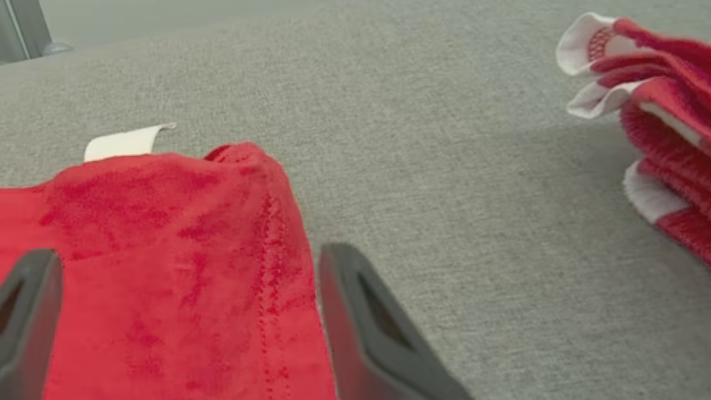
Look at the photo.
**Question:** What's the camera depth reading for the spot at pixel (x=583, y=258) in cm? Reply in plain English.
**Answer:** The camera is separated from the spot at pixel (x=583, y=258) by 22.0 cm.

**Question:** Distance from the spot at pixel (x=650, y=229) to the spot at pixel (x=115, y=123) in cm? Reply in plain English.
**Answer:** The 3D distance between the spot at pixel (x=115, y=123) and the spot at pixel (x=650, y=229) comes to 20.7 cm.

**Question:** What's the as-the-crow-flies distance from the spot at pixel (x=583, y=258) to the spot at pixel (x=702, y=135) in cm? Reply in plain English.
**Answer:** The 3D distance between the spot at pixel (x=583, y=258) and the spot at pixel (x=702, y=135) comes to 5.1 cm.

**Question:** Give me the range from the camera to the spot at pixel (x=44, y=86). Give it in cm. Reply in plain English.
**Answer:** The scene depth at the spot at pixel (x=44, y=86) is 32.7 cm.

